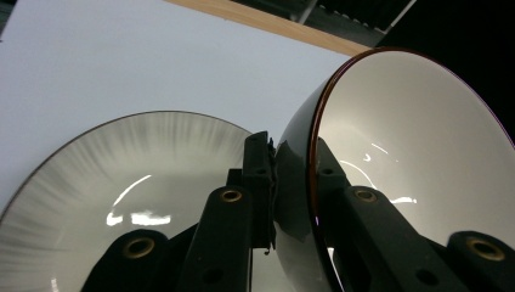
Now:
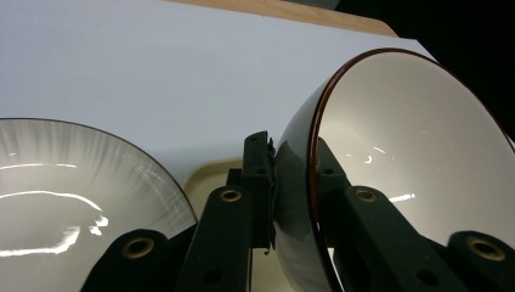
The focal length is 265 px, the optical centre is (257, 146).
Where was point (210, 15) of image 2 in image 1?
[297, 46]
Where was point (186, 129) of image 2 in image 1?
hidden
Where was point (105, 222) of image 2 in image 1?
hidden
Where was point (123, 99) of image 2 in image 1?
[242, 108]
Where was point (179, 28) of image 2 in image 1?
[275, 55]
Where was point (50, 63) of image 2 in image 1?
[191, 72]
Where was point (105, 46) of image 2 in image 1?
[225, 63]
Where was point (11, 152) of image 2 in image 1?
[187, 138]
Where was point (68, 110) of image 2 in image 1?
[207, 111]
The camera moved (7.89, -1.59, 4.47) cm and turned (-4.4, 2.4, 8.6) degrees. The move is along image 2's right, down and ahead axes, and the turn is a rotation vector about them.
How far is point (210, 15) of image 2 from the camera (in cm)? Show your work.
In image 1: (297, 46)
Lens distortion: small
Without the rotation = (297, 46) rotated by (4.4, -2.4, -8.6) degrees = (270, 18)
Shift in x = 270 − 210 = 60 px
Pixels from centre = 270 − 257 = 13 px
Depth = (focal length × move right − pixels from centre × move ahead) ÷ shift = (265 × 7.89 − 13 × 4.47) ÷ 60 = (2090.85 − 58.11) ÷ 60 = 2032.74 ÷ 60 = 33.9 cm
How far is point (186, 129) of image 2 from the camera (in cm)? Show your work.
In image 1: hidden, so can't triangulate
Depth by eye ≈ 22.6 cm
